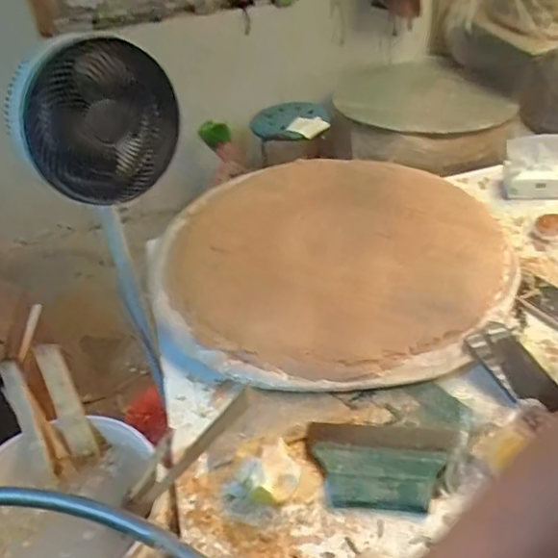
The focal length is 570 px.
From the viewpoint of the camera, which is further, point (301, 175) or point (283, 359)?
point (301, 175)

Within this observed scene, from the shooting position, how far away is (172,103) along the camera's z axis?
1081 mm

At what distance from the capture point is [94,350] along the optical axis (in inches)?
80.49

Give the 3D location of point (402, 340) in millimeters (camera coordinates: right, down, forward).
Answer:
(193, 95, 885)

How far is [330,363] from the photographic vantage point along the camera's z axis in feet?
2.852

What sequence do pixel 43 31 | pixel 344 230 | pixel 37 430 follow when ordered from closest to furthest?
1. pixel 37 430
2. pixel 344 230
3. pixel 43 31

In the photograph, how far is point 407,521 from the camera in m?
0.701

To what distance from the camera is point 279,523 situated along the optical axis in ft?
2.358

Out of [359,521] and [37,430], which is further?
[37,430]

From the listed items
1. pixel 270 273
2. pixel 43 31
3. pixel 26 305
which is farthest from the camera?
pixel 43 31

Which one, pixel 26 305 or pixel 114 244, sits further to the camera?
pixel 26 305

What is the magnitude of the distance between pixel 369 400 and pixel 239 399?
0.195m

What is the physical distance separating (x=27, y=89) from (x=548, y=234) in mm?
955

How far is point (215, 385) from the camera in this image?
0.908 meters

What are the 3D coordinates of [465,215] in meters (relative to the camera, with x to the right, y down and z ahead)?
(0.371, -0.127, 1.128)

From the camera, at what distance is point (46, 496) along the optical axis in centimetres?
58.8

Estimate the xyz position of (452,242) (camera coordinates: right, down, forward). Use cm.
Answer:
(32.1, -6.7, 104.7)

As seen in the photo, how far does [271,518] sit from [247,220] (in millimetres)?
611

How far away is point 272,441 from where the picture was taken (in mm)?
749

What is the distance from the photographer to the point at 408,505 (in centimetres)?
71.2

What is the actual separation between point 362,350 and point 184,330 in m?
0.303

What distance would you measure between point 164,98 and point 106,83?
11.0 centimetres

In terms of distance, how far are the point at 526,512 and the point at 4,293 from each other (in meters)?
1.321
